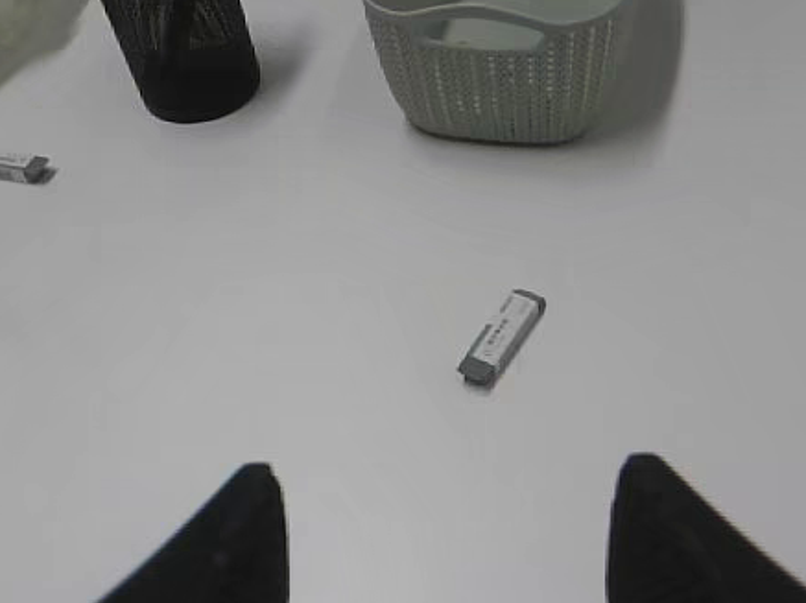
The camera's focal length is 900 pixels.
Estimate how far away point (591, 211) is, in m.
0.492
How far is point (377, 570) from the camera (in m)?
0.372
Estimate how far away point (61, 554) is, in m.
0.389
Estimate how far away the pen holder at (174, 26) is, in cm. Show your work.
Real size ≈ 7.5 cm
Edge pixels: (116, 36), (240, 1)
Apparent size = sqrt((240 - 116)^2 + (36 - 1)^2) = 129 px
Depth = focal length * real size / apparent size = 900 * 7.5 / 129 = 52.3 cm
